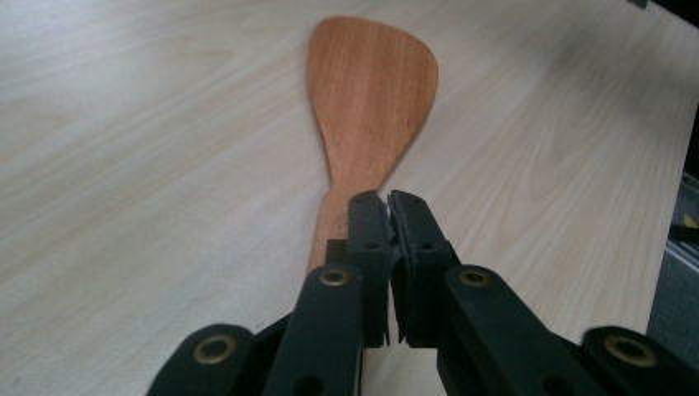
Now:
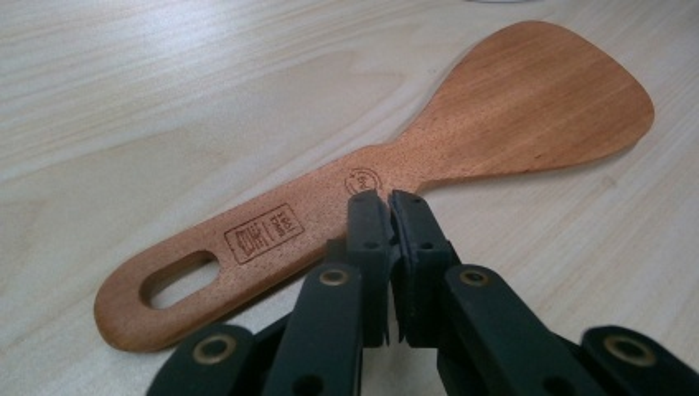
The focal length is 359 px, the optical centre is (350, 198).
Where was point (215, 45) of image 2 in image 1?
[57, 35]
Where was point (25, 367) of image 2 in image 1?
out of view
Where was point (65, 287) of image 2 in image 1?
out of view
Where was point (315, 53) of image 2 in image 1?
[154, 39]
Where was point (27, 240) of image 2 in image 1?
out of view
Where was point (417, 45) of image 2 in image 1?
[247, 29]
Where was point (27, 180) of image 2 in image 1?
out of view
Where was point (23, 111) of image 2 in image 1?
out of view
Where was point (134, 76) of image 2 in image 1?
out of view
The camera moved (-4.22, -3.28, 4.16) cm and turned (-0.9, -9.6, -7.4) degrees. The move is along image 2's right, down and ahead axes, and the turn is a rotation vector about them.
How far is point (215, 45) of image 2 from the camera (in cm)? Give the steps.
Match in image 1: (57, 35)
Lens distortion: small
Corrected for the turn = (57, 35) rotated by (0.9, 9.6, 7.4) degrees = (164, 16)
Parallax in x = 164 - 215 = -51 px
Pixels from centre = 164 - 350 = -186 px
Depth = (focal length × move right - pixels from centre × move ahead) / parallax = (359 × (-4.22) - (-186) × 4.16) / (-51) = (-1514.98 - (-773.76)) / (-51) = -741.22 / (-51) = 14.5 cm
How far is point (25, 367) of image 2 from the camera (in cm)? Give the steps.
Match in image 1: out of view, so can't triangulate
Depth ≈ 8.5 cm
